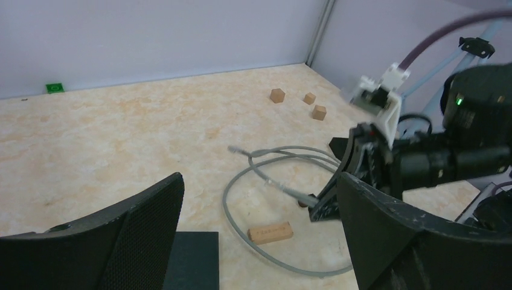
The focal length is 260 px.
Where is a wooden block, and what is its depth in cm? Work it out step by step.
Location: (278, 232)
Edges: (249, 237), (292, 229)
Size in pixels = √((292 − 249)² + (237 − 229)²) = 44 px
Actual size ≈ 7.6 cm
Depth = focal length × actual size / size in pixels = 260 × 7.6 / 44 = 44.9 cm
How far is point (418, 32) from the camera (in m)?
0.755
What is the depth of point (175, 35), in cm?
70.8
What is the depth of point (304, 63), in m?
1.092
